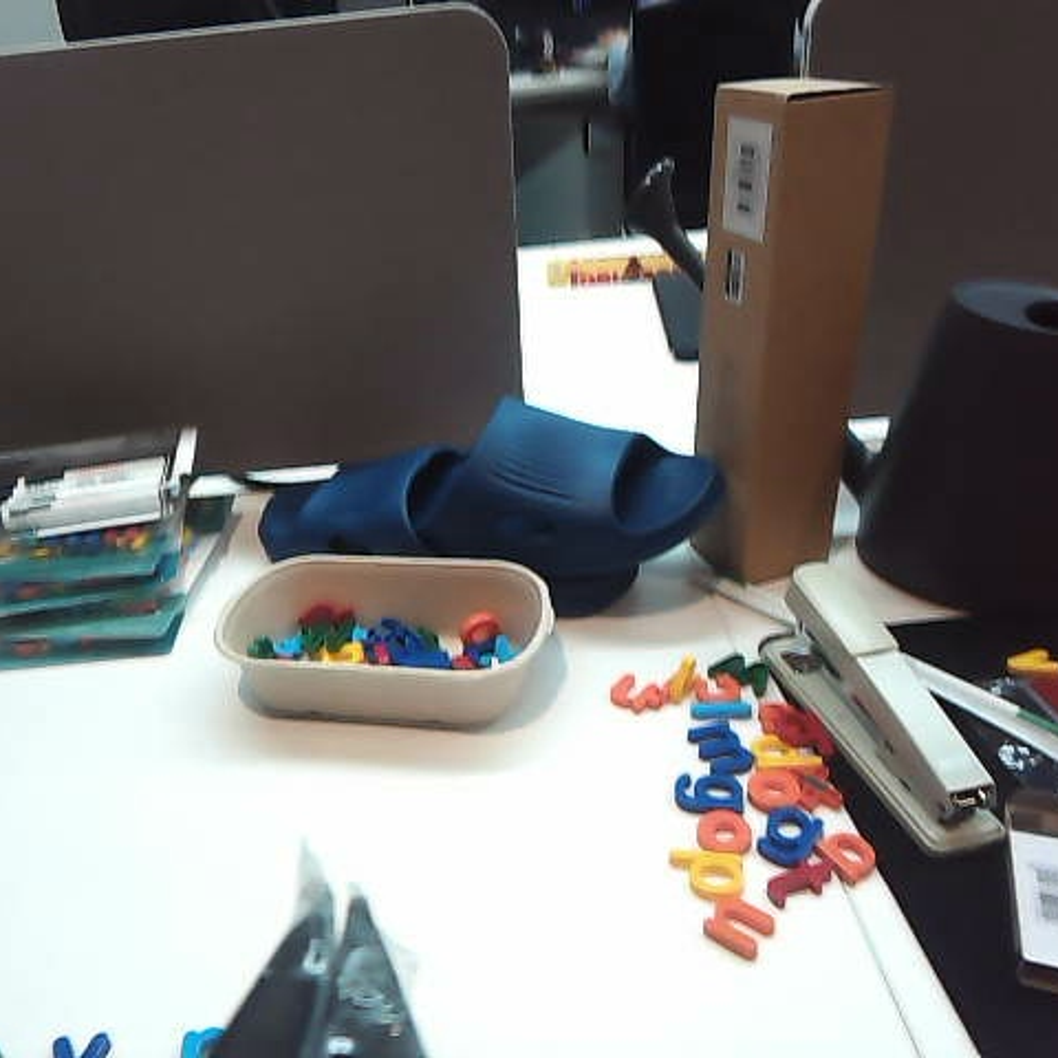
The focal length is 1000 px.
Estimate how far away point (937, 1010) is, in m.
0.385
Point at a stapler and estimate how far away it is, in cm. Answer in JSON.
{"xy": [840, 666], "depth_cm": 50.6}
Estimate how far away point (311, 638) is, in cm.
62.5
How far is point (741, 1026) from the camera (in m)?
0.388
